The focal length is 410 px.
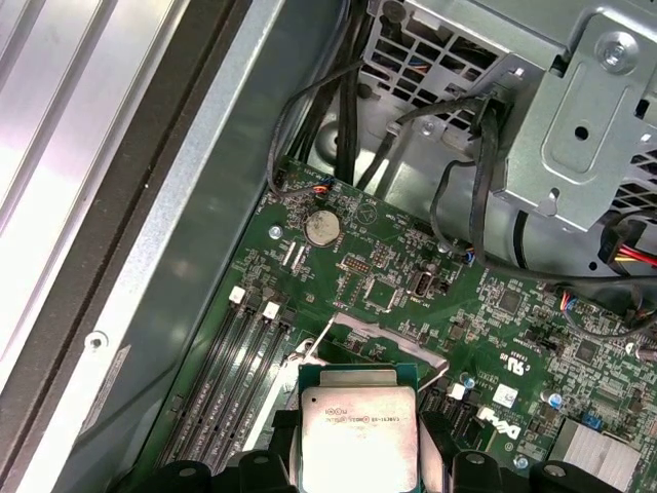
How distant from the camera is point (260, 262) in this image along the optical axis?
238 millimetres

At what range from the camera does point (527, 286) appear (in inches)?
9.77

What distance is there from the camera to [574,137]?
16.3 centimetres

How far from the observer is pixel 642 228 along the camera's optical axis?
212 mm

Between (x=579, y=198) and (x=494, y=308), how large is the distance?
10.0cm

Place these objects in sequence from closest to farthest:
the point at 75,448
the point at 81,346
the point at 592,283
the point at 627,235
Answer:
the point at 81,346
the point at 75,448
the point at 627,235
the point at 592,283

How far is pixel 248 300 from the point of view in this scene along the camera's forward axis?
23.5 centimetres

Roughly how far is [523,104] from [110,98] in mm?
239

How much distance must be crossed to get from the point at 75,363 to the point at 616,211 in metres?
0.298

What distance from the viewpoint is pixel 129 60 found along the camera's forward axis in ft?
0.839

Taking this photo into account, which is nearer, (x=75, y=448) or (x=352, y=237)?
(x=75, y=448)

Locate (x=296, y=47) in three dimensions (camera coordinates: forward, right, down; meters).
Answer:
(0.180, -0.014, -0.091)

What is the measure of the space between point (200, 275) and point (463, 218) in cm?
16.4

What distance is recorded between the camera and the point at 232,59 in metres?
0.091

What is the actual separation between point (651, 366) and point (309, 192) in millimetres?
239

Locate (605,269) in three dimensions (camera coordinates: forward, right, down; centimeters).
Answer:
(26.3, 18.2, 1.1)

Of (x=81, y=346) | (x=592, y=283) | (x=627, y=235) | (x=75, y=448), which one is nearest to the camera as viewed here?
(x=81, y=346)

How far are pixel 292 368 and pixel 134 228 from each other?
6.58 inches

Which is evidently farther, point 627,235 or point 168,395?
point 168,395

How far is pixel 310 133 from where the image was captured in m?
0.252

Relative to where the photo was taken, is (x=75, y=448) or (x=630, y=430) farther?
(x=630, y=430)

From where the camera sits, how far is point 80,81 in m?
0.256

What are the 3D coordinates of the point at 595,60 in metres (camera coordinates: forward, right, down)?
(0.163, 0.109, -0.078)
